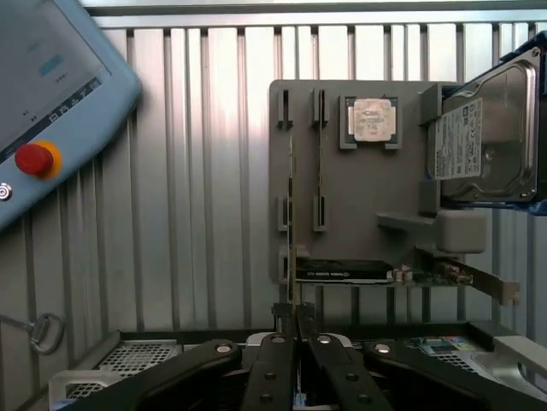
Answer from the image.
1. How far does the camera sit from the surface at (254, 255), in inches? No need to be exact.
The surface at (254, 255) sits about 14in away.
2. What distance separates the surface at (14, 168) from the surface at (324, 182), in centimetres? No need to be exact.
Straight line: 31cm.
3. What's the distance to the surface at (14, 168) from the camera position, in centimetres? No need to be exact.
Around 32cm.
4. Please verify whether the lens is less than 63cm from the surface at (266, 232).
yep
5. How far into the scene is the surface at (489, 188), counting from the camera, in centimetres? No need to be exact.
Around 25cm.
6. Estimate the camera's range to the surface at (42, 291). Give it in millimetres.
Around 362mm.
